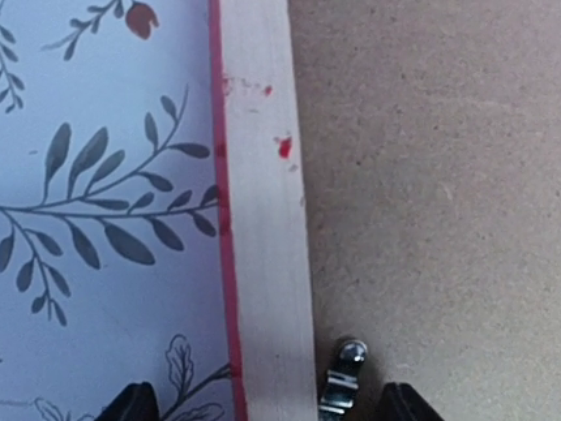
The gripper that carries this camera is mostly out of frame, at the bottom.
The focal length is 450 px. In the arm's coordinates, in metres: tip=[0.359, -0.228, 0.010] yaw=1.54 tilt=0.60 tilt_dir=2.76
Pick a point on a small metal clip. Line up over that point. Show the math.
Small metal clip: pixel (342, 376)
Spot straight below the gripper: (269, 406)
Error right in the picture ≈ 0.020 m
Error up in the picture ≈ 0.005 m
Picture right, in the arm's axes = (cos(yaw), sin(yaw)) = (cos(1.54), sin(1.54)) = (0.031, 1.000)
Picture up, in the arm's axes = (-sin(yaw), cos(yaw)) = (-1.000, 0.031)
Move = error right × picture right + error up × picture up = 0.020 × (0.031, 1.000) + 0.005 × (-1.000, 0.031) = (-0.004, 0.020) m
New position = tip + move = (0.359, -0.228) + (-0.004, 0.020) = (0.355, -0.208) m
Length of the move = √((-0.004)² + 0.020²) = 0.02040 m
Lined up already (within 0.02 m)? 0.02040 ≥ 0.02, so no
